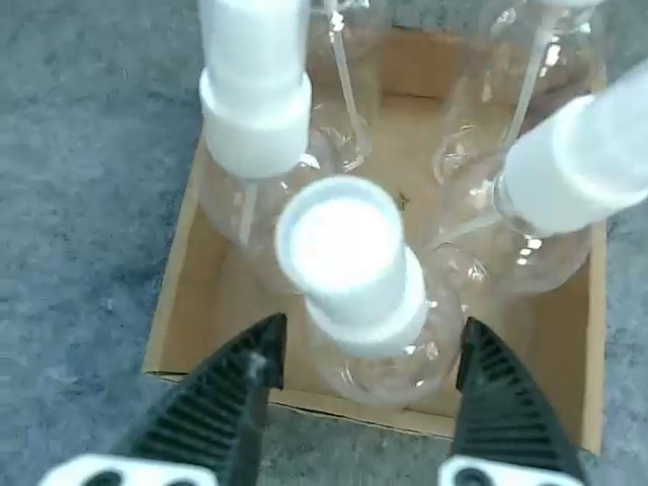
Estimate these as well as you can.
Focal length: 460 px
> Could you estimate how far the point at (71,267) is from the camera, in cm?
The camera is 21.0 centimetres from the point at (71,267).
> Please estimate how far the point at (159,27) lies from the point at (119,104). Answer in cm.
I'd say 4.9 centimetres.
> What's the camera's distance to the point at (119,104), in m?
0.233 metres.
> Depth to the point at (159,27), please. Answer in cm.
Maybe 24.6 centimetres.
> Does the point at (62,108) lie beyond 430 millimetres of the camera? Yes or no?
No
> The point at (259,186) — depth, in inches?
I'd estimate 4.3 inches.
